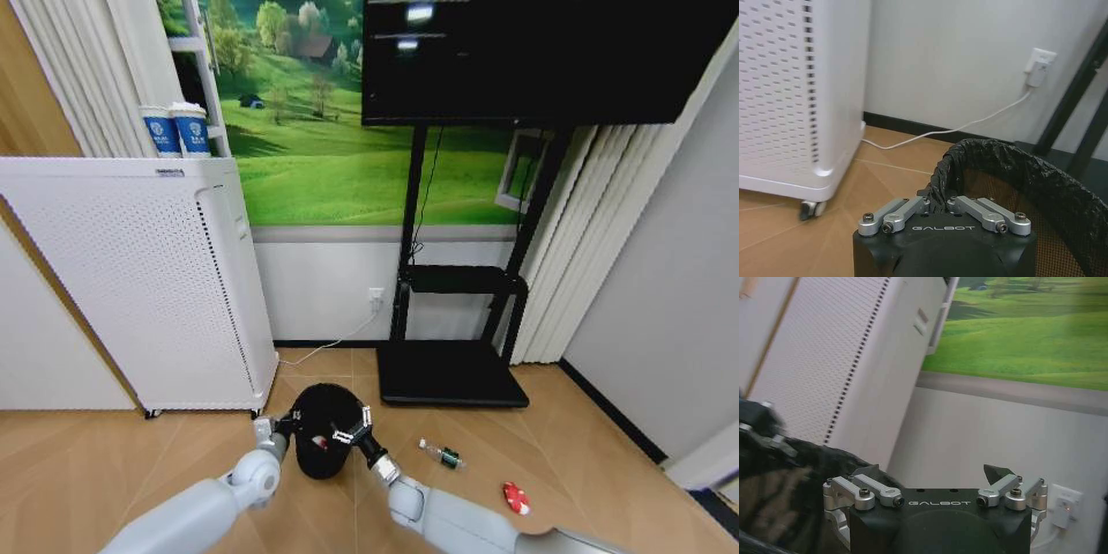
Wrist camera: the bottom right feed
Estimate the distance between the camera and the bin seen at x=780, y=473. Use cm. Return JSON.
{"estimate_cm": 29.9}
Need the farther of the point at x=823, y=346 and the point at x=768, y=427 from the camera. Return JSON.
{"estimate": "point at x=823, y=346"}
Which has the larger distance to the camera, the point at x=768, y=382 or the point at x=826, y=469? Return JSON.
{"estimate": "point at x=768, y=382"}
What's nearer the camera in this picture, the point at x=963, y=361 or the point at x=840, y=336? Return JSON.
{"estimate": "point at x=840, y=336"}
If I'm looking through this camera, how far away is the point at x=1105, y=308? Use cm. Return JSON.
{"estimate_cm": 79.6}
